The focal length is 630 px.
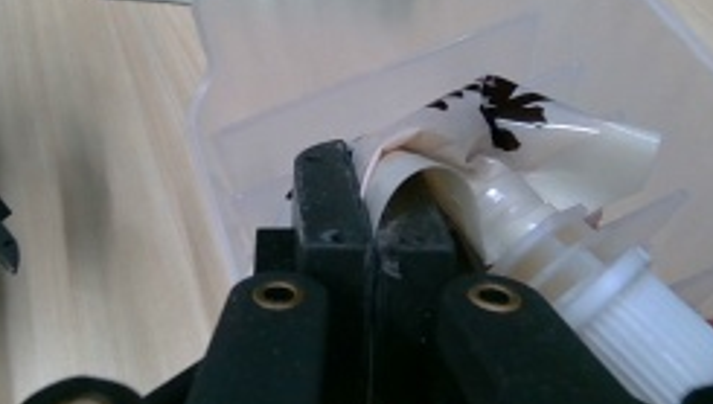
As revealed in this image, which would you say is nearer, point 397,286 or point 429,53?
point 397,286

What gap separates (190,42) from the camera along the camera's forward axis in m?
0.32

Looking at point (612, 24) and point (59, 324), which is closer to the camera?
point (612, 24)

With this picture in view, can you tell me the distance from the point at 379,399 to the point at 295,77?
0.19 m

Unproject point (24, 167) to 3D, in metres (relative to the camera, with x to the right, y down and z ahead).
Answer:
(-0.161, -0.016, 0.291)

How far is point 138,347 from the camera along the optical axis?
248 millimetres

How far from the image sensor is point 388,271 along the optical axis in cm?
7.6

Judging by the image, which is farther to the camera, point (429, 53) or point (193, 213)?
point (193, 213)

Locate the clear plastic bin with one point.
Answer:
[327,15]

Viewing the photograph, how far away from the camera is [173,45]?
12.49 inches

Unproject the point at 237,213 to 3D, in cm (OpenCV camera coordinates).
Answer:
(-4.2, 0.4, 21.9)

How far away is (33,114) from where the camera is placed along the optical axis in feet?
1.00

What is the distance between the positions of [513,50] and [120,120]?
185 millimetres

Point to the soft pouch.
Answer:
[484,138]

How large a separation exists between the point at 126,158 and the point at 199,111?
73mm

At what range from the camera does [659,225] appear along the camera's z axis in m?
0.21

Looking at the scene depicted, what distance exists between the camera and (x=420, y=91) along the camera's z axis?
0.752ft

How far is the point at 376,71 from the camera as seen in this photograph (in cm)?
22.2

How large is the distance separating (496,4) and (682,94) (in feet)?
0.28
